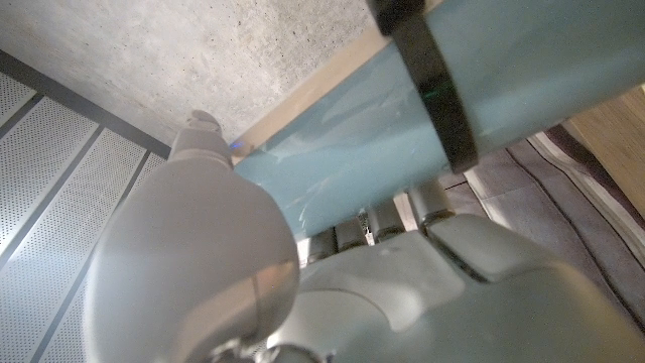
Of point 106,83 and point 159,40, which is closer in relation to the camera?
point 159,40

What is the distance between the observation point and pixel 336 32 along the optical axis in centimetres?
78.8

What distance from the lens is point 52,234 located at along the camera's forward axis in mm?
831

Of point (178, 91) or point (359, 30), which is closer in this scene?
point (359, 30)

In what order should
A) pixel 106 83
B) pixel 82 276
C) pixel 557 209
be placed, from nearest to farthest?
pixel 557 209
pixel 82 276
pixel 106 83

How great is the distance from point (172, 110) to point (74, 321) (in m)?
0.86

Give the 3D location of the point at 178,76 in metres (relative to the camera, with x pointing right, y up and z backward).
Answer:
(-0.588, 0.434, -0.941)

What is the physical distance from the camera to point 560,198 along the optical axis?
1.563ft

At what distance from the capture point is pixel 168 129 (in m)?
1.20

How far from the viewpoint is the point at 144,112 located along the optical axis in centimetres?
110.3

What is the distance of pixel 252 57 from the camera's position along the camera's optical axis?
872 millimetres

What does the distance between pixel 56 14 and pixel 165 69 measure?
0.32 metres

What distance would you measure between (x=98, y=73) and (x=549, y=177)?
5.103 feet

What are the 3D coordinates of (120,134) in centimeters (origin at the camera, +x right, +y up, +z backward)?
(-98.6, 24.7, -111.4)

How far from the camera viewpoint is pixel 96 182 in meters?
0.98

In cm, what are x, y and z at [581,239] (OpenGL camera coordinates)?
(50.8, -9.0, -43.5)

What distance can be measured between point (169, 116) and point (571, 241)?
4.869 feet

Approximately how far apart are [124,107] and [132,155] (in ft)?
0.70

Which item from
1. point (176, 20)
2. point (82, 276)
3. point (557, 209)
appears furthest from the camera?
point (82, 276)

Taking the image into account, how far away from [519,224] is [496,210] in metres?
0.05

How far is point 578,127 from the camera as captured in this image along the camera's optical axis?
48.9 centimetres

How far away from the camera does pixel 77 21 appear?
0.78 metres

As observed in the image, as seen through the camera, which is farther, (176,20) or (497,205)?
(176,20)
